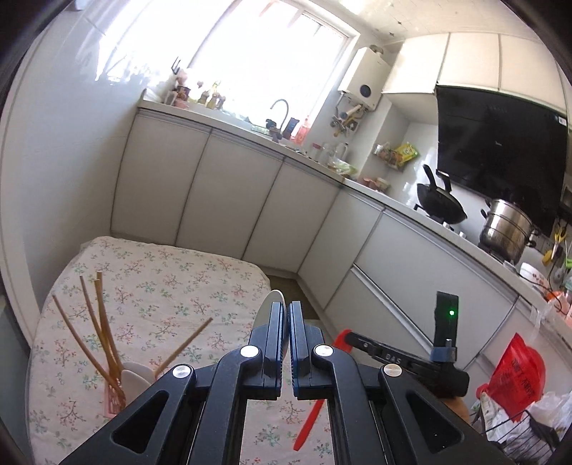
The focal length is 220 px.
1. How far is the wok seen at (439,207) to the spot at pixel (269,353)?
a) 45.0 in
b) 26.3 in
a
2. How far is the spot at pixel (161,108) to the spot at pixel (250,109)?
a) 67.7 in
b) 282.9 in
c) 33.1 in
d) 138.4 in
c
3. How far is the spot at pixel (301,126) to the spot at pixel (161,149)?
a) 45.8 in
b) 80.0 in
a
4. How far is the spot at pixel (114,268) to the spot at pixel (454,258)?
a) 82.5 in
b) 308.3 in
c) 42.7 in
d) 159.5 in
c
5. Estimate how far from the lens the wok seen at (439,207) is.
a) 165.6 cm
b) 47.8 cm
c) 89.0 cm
c
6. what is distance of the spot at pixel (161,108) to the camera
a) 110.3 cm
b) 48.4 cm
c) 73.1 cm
c
